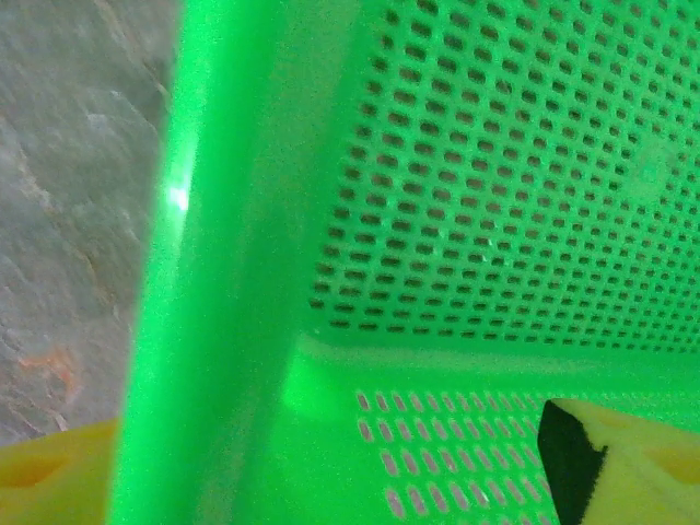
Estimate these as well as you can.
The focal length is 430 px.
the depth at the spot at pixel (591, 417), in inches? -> About 3.1in.
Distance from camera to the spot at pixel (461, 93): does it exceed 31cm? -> No
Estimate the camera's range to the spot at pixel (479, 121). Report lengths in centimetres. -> I'd estimate 15.1cm.
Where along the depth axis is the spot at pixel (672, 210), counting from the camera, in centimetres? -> It's roughly 19.9cm from the lens.
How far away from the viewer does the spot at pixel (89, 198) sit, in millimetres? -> 118mm or so.
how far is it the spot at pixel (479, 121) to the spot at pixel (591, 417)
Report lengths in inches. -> ~4.2in
